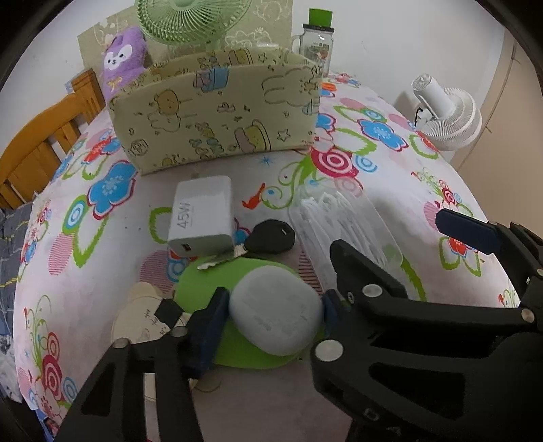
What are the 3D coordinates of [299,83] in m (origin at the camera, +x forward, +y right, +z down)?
(0.142, 0.022, -0.132)

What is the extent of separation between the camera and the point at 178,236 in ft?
0.422

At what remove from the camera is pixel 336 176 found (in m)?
0.197

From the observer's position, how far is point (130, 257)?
0.147m

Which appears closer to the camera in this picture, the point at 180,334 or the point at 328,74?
the point at 180,334

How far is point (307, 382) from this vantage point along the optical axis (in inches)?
4.26

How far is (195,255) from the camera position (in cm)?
14.7

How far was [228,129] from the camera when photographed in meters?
0.171

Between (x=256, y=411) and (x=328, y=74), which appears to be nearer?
(x=256, y=411)

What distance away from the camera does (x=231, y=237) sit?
0.136 meters

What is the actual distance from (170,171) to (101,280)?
0.432 feet

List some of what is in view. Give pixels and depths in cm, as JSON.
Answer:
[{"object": "cream bear-shaped coaster", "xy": [139, 320], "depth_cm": 10.9}, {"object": "black key", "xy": [269, 236], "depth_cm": 15.4}, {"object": "smooth white pebble-shaped case", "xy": [276, 312], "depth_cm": 10.4}, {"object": "boxy white charger", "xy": [203, 214], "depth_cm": 13.8}]

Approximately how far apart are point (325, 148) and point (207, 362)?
232 millimetres

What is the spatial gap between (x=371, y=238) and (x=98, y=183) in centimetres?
31.7

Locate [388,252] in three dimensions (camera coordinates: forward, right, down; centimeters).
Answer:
(15.6, 9.6, 1.2)

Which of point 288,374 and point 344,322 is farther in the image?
point 288,374

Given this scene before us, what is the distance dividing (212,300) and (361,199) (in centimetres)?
15.7

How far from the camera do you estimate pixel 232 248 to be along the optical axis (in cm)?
14.5
